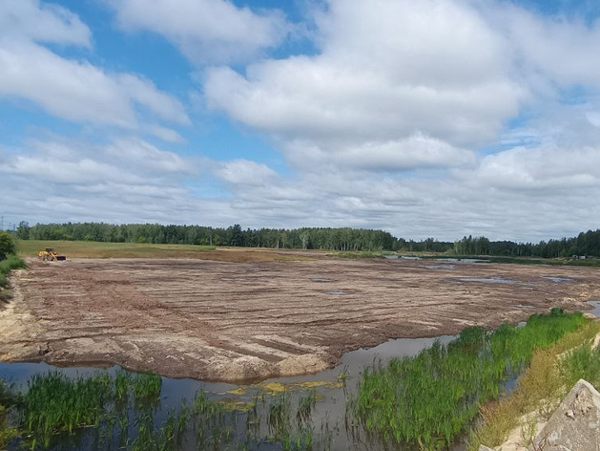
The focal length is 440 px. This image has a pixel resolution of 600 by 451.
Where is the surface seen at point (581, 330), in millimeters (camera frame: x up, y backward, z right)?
(-4709, -19828, 12686)

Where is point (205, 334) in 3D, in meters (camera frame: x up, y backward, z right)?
(-4.60, -18.52, -3.98)

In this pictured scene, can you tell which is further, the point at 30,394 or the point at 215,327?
the point at 215,327

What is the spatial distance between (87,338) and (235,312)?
27.3 feet

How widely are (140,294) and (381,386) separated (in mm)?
21369

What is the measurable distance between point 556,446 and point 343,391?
6.64 m

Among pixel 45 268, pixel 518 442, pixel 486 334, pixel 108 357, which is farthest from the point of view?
pixel 45 268

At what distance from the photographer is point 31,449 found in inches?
324

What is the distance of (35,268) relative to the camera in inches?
1854

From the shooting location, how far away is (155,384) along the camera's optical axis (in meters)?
11.6

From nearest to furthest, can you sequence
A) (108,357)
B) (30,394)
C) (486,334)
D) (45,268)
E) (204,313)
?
1. (30,394)
2. (108,357)
3. (486,334)
4. (204,313)
5. (45,268)

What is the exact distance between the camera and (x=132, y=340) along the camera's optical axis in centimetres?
1705

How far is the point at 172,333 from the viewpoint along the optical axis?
1845 cm

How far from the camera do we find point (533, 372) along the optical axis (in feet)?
40.9

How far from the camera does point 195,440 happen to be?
909 cm

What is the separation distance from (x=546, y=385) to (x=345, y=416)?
17.1 feet

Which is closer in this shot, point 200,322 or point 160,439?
point 160,439

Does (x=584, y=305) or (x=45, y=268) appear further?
(x=45, y=268)

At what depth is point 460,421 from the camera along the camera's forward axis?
9.84 m

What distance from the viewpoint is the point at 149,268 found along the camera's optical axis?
51312 mm

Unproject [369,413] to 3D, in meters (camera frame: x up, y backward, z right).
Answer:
(-4.56, -10.71, 1.70)

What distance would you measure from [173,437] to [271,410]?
94.4 inches

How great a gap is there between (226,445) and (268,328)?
1148cm
